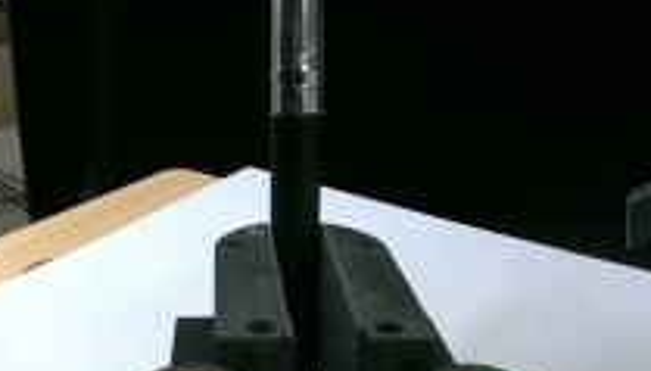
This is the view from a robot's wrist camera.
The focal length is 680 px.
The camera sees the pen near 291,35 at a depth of 0.10 m.
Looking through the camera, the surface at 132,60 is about 1.45 m away.
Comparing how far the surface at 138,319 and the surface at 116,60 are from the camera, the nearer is the surface at 138,319.
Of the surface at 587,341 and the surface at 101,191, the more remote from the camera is the surface at 101,191.
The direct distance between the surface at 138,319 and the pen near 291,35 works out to 0.35 m.
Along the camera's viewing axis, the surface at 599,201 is 1.12 m out.
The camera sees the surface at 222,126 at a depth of 1.42 m.
